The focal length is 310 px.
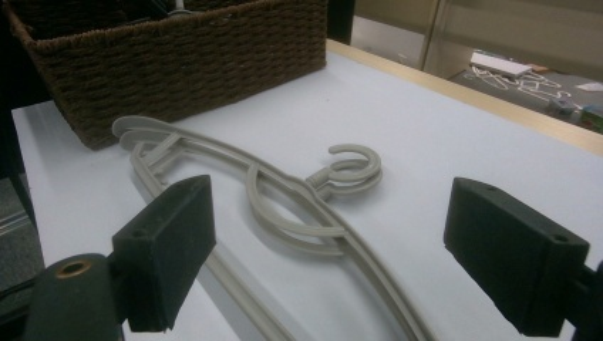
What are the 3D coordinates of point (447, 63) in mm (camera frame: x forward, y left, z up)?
(1776, -845, 621)

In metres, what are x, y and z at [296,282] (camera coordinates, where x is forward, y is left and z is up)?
(0.232, 0.003, -0.084)

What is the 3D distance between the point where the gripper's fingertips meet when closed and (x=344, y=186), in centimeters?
17.4

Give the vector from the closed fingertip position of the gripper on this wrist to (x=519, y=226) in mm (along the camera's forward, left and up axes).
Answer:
(-40, -43, -7)

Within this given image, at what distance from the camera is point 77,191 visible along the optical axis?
1.012 ft

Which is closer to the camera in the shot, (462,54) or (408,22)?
(408,22)

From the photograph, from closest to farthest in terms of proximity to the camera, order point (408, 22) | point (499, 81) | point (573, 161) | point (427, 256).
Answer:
point (427, 256) < point (573, 161) < point (408, 22) < point (499, 81)

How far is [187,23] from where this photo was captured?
1.157 ft

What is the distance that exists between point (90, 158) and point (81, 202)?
0.244 ft

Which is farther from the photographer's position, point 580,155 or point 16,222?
point 16,222

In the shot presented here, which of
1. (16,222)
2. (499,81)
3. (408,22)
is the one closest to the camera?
(16,222)

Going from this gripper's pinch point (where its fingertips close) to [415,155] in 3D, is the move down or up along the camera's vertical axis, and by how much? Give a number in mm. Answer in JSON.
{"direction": "up", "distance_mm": 23}

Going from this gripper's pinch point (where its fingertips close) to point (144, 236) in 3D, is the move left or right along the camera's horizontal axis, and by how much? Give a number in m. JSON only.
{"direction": "left", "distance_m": 0.041}

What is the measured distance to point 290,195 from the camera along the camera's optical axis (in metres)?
0.287

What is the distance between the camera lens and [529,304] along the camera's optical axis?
69mm

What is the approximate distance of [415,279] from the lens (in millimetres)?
233

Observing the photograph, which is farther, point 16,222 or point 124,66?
point 16,222

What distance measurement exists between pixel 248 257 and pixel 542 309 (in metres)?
0.208

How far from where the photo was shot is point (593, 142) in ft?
1.238

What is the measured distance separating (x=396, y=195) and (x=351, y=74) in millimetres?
275

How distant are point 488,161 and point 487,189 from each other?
0.951 feet

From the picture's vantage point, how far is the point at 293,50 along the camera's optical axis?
0.467m

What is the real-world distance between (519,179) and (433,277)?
16.3 centimetres

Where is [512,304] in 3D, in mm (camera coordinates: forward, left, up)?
(74, -51, -33)

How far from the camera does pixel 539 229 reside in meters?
0.068

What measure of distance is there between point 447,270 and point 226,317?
16.7 centimetres

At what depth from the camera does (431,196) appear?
0.297 meters
